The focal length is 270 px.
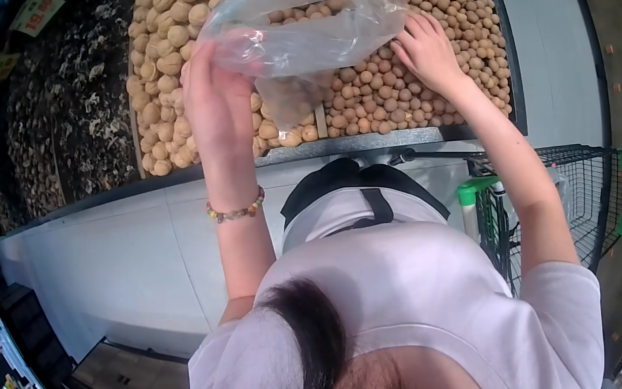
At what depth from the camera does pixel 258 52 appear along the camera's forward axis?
191mm

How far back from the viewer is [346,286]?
0.205m

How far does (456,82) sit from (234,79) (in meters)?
0.295

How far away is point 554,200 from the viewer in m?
0.238

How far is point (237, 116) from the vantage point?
232mm

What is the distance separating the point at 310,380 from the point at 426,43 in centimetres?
41.5

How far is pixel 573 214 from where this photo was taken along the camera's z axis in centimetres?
74.2

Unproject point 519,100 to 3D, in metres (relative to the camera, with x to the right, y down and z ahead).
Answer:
(0.393, -0.191, 0.387)

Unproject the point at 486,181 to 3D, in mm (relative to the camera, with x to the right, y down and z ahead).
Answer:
(303, -25, 402)

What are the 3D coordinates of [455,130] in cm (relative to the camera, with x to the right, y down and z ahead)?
(27.0, -12.6, 45.5)

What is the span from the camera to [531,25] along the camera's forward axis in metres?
1.002

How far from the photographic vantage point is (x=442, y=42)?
319 millimetres

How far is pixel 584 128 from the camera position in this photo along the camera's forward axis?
0.967 meters

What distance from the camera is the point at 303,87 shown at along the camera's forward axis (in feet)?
1.267

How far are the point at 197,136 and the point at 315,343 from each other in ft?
0.584

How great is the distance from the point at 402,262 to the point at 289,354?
115 mm
